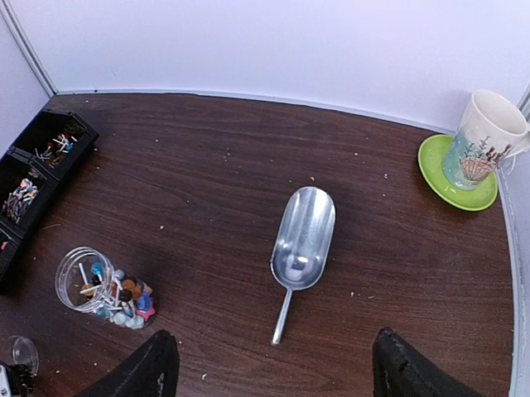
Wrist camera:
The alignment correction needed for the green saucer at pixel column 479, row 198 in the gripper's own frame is 12.7 inches to the right and 2.2 inches down.
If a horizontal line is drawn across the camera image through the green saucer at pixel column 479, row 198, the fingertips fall below it.
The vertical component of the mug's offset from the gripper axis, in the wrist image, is 2.0 inches up.
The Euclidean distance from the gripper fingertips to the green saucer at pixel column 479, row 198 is 16.4 inches.
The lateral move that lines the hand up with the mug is 10.8 inches to the right.
